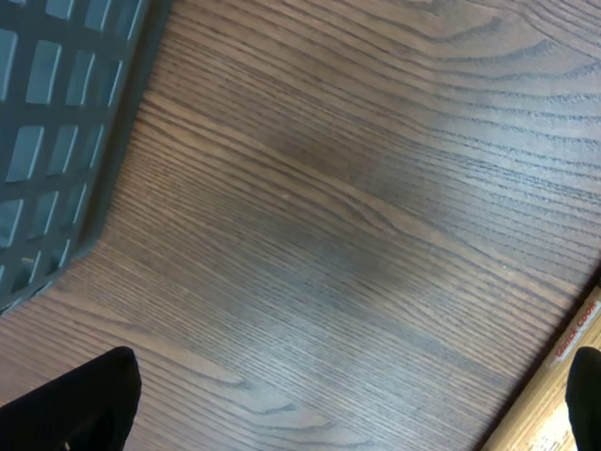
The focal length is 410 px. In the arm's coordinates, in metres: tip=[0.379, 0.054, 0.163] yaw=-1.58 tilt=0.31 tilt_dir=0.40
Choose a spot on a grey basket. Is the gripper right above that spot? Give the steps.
Grey basket: pixel (49, 58)
Going straight down, the gripper lands at: (380, 233)
Gap right in the image ≈ -0.132 m
Gap up in the image ≈ 0.088 m
Image right, in the arm's axes = (cos(yaw), sin(yaw)) = (cos(-1.58), sin(-1.58)) = (-0.009, -1.000)
Image up, in the arm's axes = (-sin(yaw), cos(yaw)) = (1.000, -0.009)
Move = gap right · image right + gap up · image up = -0.132 · (-0.009, -1.000) + 0.088 · (1.000, -0.009) = (0.089, 0.131) m
Goal = tip + move = (0.379, 0.054) + (0.089, 0.131) = (0.468, 0.185) m
Distance to move = √(0.089² + 0.131²) = 0.158 m
Lined up (within 0.02 m)? 0.158 ≥ 0.02, so no
